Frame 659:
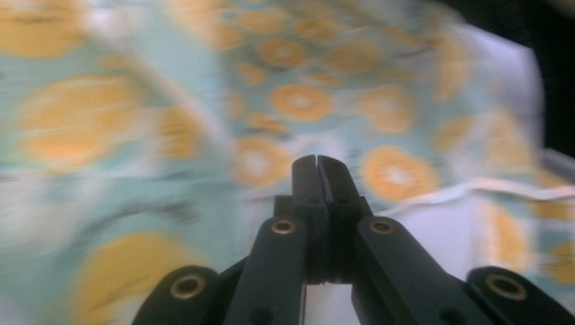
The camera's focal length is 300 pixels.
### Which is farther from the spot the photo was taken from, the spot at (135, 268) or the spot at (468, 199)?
The farther one is the spot at (468, 199).

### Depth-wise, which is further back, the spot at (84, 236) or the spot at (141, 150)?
The spot at (141, 150) is the farther one.

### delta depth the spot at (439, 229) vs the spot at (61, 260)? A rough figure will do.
Roughly 0.05 m.

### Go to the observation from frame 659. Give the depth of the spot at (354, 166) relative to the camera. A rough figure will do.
Maybe 0.19 m.

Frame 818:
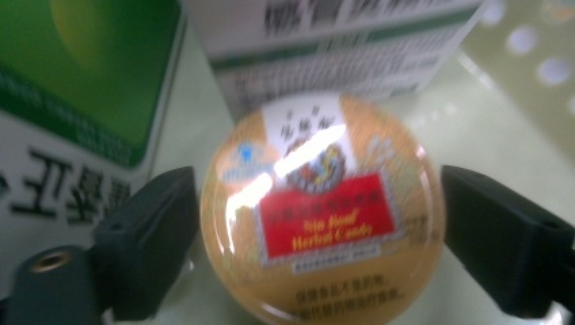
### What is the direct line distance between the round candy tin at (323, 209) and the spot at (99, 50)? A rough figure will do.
Just about 0.08 m.

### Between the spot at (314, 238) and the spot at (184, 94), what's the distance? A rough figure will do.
Roughly 0.08 m in a straight line.

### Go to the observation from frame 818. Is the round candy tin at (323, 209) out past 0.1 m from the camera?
No

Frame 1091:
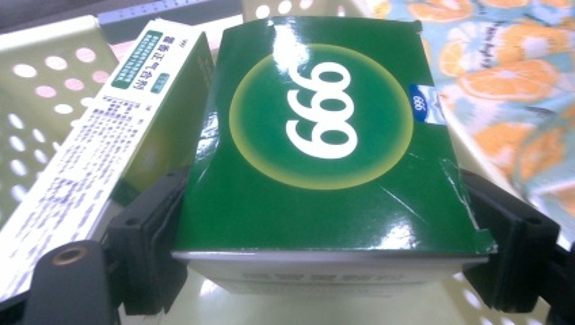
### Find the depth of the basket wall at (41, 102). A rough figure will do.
Estimated at 0.18 m.

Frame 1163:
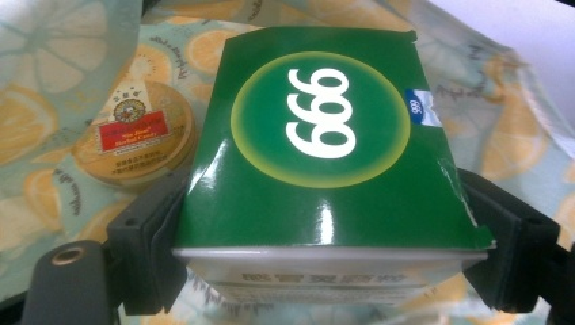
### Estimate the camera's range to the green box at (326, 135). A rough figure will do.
I'd say 0.08 m.

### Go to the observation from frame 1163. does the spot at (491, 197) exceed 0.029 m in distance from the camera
Yes

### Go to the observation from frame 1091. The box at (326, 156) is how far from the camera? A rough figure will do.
Approximately 0.07 m.

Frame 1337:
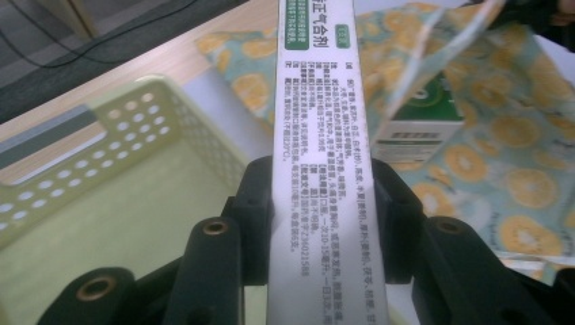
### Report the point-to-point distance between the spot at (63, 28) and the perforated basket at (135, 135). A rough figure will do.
I'd say 1.50 m.

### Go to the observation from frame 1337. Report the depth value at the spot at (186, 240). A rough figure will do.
Roughly 0.27 m.

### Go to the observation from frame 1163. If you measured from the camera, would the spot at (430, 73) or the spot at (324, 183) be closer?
It looks like the spot at (324, 183) is nearer.

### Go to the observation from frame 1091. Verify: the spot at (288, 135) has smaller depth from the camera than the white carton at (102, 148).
Yes

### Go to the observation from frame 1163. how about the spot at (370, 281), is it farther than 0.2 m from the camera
No

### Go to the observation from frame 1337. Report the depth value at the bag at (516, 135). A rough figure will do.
Its depth is about 0.34 m.

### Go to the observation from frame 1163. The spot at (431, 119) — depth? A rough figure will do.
I'd estimate 0.08 m.

